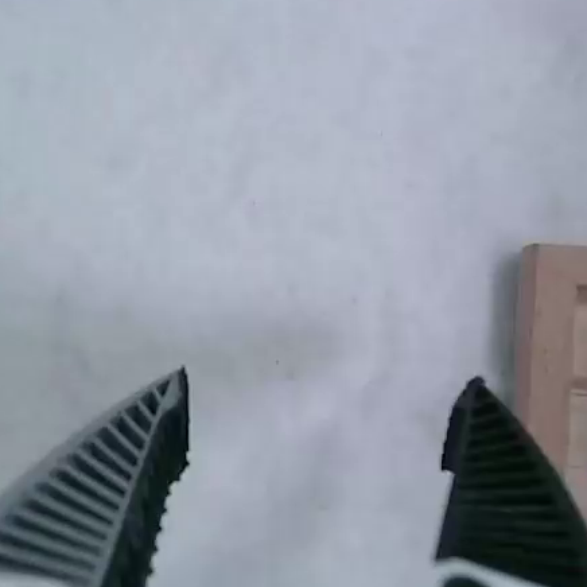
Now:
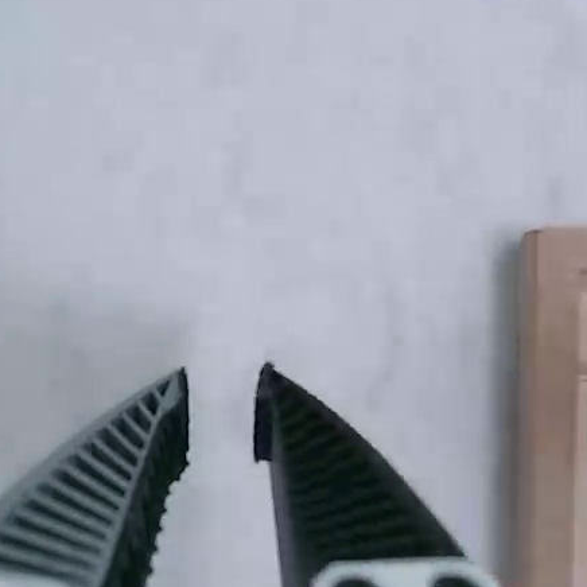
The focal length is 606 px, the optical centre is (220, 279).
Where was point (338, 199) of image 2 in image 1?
[342, 206]
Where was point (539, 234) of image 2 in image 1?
[539, 249]
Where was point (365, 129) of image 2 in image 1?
[371, 138]
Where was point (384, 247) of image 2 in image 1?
[385, 255]
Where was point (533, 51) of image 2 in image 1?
[539, 68]
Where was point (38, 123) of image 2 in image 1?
[44, 118]
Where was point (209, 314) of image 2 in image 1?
[209, 315]
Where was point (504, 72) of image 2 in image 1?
[509, 87]
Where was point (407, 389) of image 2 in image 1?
[403, 397]
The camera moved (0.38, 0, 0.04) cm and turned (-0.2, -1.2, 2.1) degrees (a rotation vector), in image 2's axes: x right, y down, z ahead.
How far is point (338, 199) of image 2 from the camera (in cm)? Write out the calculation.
Same point in image 1: (342, 206)
Lens distortion: small
Without the rotation = (342, 206) rotated by (0.2, 1.2, -2.1) degrees = (353, 199)
Disparity in x = 353 - 338 = 15 px
Pixels from centre = 353 - 220 = 133 px
Depth = (focal length * move right - pixels from centre * move ahead) / disparity = (606 * 0.38 - 133 * 0.04) / 15 = (230.28 - 5.32) / 15 = 224.96 / 15 = 15.0 cm
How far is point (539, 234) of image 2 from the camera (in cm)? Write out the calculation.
Same point in image 1: (539, 249)
Lens distortion: small
Without the rotation = (539, 249) rotated by (0.2, 1.2, -2.1) degrees = (554, 234)
Disparity in x = 554 - 539 = 15 px
Pixels from centre = 554 - 220 = 334 px
Depth = (focal length * move right - pixels from centre * move ahead) / disparity = (606 * 0.38 - 334 * 0.04) / 15 = (230.28 - 13.36) / 15 = 216.92 / 15 = 14.5 cm
